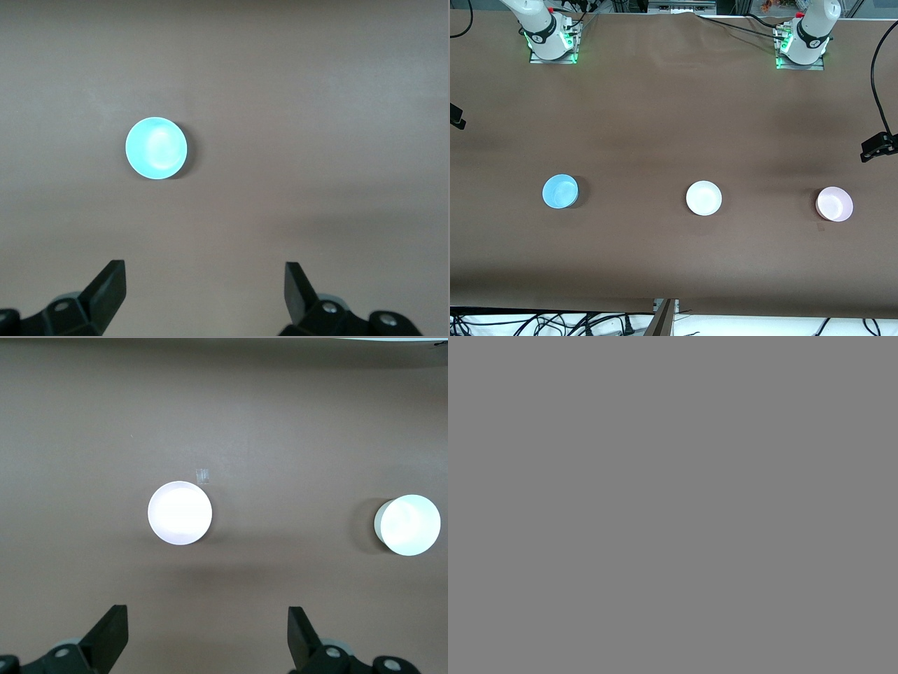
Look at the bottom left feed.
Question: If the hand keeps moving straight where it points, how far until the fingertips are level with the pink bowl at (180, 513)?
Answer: 39 cm

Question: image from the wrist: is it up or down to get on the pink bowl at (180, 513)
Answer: up

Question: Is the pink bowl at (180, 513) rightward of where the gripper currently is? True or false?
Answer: false

